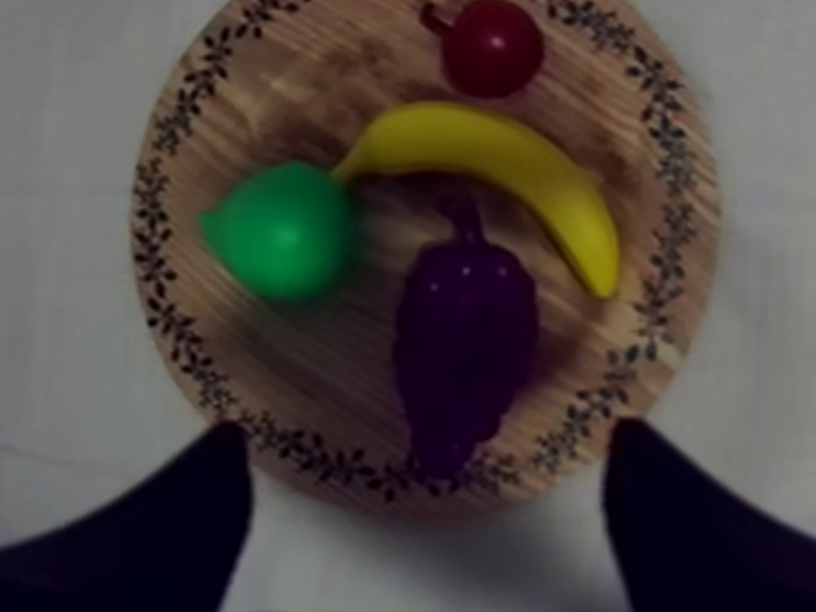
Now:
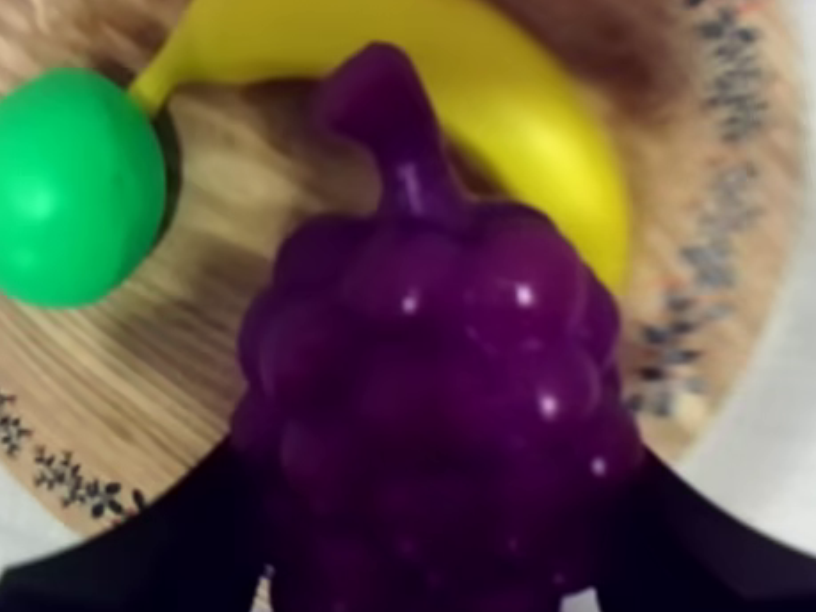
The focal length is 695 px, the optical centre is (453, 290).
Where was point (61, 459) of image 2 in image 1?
[260, 416]
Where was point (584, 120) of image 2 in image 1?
[585, 186]
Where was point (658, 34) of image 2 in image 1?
[627, 137]
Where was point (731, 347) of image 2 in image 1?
[684, 314]
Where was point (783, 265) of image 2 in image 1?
[711, 264]
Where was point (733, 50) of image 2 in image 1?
[669, 143]
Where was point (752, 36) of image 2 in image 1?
[678, 134]
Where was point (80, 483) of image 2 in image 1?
[273, 432]
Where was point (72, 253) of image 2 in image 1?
[308, 263]
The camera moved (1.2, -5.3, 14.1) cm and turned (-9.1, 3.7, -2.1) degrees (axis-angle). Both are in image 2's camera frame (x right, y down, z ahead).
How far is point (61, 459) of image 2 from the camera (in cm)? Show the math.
In image 1: (260, 416)
Lens distortion: too large to triangulate
Depth by eye ≈ 21.0 cm
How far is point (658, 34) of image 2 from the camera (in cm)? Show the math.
In image 1: (627, 137)
Lens distortion: too large to triangulate
Depth by eye ≈ 17.2 cm
